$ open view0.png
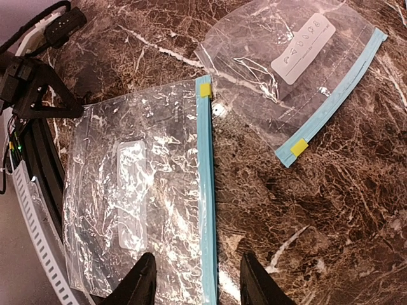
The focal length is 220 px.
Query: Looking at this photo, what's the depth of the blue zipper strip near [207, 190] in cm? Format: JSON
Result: {"result_cm": 18.4}
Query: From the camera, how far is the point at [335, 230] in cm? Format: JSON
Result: {"result_cm": 14.8}
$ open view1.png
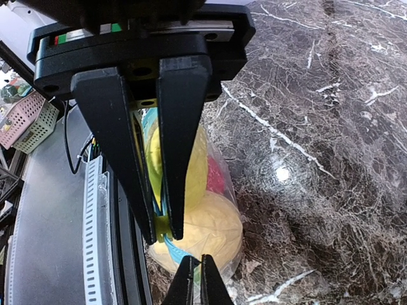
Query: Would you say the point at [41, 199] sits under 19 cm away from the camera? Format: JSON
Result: {"result": false}
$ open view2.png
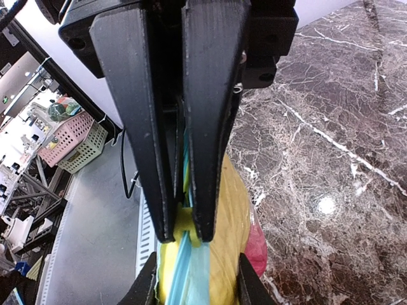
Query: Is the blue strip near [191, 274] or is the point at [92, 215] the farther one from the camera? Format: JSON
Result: {"result": "point at [92, 215]"}
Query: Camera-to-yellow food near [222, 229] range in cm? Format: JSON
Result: {"result_cm": 8.2}
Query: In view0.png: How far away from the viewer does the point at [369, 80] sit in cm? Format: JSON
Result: {"result_cm": 16.0}
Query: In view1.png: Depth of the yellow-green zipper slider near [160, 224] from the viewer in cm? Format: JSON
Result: {"result_cm": 9.9}
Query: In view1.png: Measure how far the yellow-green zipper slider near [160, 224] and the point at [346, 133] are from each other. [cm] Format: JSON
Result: {"result_cm": 23.3}
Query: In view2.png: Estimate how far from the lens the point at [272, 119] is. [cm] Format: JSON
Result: {"result_cm": 34.2}
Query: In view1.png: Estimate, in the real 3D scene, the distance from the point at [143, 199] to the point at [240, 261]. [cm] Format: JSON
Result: {"result_cm": 16.1}
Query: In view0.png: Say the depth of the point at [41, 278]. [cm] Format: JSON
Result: {"result_cm": 22.7}
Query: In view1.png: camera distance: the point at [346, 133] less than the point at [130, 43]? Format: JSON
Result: {"result": false}
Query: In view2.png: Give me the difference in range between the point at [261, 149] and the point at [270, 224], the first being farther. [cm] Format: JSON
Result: {"result_cm": 8.2}
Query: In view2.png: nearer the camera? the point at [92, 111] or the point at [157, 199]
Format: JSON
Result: {"result": "point at [157, 199]"}
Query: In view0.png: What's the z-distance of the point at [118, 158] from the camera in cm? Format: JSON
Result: {"result_cm": 22.2}
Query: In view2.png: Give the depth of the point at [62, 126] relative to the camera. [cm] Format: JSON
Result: {"result_cm": 59.3}
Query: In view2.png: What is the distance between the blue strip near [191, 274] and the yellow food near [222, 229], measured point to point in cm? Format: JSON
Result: {"result_cm": 2.4}
